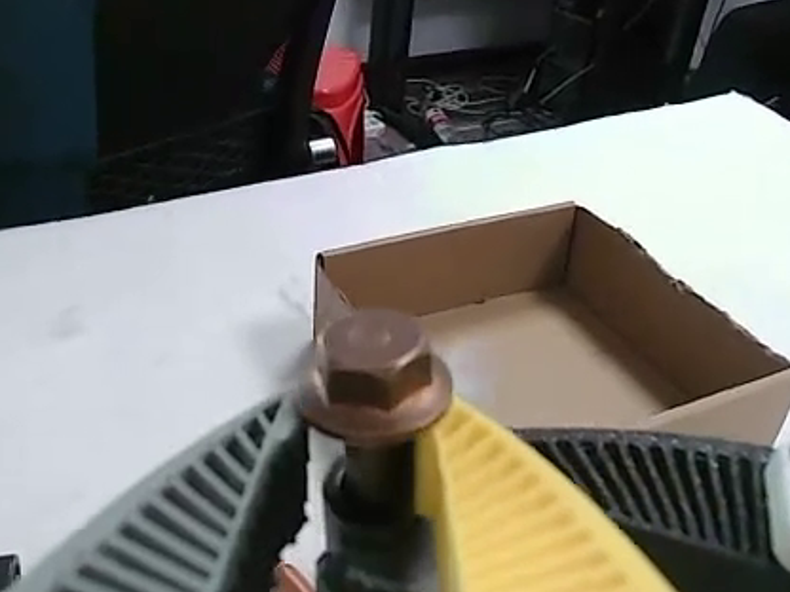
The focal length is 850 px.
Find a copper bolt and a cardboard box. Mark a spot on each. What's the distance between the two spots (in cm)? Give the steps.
Copper bolt: pixel (380, 386), depth ≈ 10.8 cm
Cardboard box: pixel (561, 329), depth ≈ 42.3 cm
Difference in the image plane ≈ 10.0 cm
Depth difference = 42.3 − 10.8 = 31.5 cm
Distance = √(difference in the image plane² + depth difference²) = √(10.0² + 31.5²) = 33.0 cm
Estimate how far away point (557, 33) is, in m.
2.551
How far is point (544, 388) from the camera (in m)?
0.385
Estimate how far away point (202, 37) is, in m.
0.647
